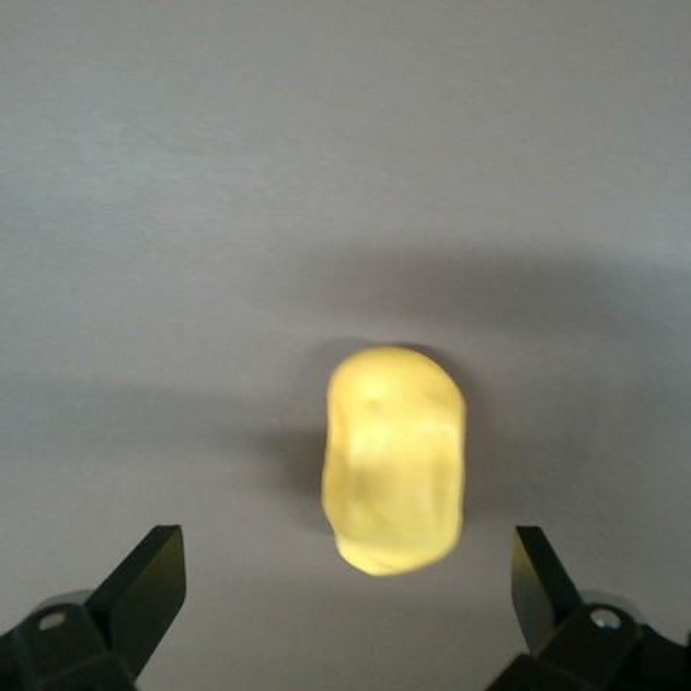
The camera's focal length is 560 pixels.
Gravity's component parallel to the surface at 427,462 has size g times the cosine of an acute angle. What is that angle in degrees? Roughly 78°
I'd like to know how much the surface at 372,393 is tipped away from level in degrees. Roughly 16°
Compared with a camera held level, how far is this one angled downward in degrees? Roughly 80°
